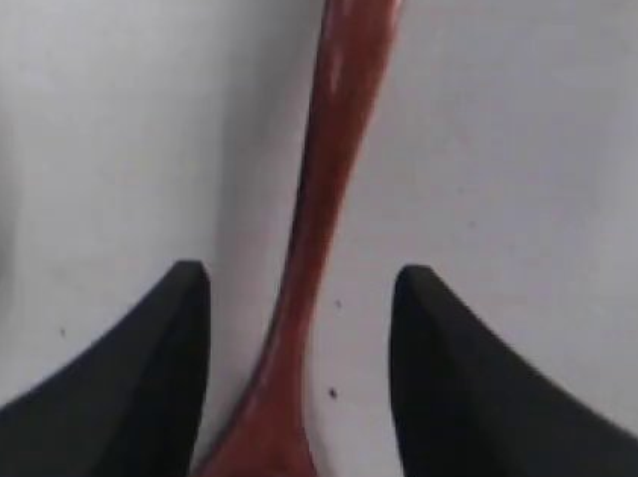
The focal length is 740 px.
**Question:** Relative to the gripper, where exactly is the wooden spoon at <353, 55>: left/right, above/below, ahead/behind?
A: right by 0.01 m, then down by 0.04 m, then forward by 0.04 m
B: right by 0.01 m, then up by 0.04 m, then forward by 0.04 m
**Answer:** B

